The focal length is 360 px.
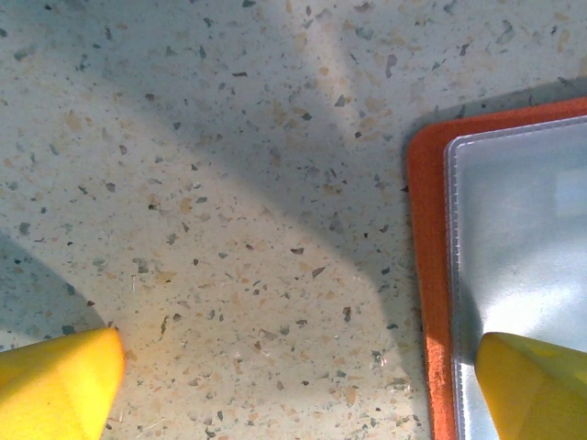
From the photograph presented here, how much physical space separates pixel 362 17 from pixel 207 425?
11.3 cm

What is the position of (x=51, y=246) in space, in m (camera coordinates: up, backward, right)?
(-0.007, -0.088, -0.060)

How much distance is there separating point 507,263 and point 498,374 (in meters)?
0.027

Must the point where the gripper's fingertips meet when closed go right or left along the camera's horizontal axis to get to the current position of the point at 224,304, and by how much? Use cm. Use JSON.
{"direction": "left", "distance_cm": 1.9}

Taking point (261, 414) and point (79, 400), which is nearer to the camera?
point (79, 400)

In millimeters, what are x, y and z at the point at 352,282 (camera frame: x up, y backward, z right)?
(-16, -92, 15)

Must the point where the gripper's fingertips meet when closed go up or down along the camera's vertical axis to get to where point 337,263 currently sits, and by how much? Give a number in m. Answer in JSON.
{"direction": "up", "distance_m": 0.023}

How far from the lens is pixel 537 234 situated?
0.295 feet

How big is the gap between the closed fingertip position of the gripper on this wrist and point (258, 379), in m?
0.015

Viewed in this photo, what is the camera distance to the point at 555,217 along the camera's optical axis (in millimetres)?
89

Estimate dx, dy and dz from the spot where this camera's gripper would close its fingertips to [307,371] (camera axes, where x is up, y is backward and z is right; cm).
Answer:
(-0.7, -0.4, 0.3)

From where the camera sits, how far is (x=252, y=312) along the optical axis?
0.306 feet

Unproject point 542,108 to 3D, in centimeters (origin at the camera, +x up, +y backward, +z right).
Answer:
(2.6, -8.3, 5.9)

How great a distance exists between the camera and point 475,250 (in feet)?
0.297

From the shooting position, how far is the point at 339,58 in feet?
0.266

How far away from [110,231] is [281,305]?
47mm

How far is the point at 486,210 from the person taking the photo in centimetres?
8.8

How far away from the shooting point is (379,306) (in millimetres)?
94

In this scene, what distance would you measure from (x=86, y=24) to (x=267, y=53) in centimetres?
4.0

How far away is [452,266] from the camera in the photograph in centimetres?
9.1

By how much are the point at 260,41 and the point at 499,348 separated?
3.55 inches

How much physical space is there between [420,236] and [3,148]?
0.103 meters

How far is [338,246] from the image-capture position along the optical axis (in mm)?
90
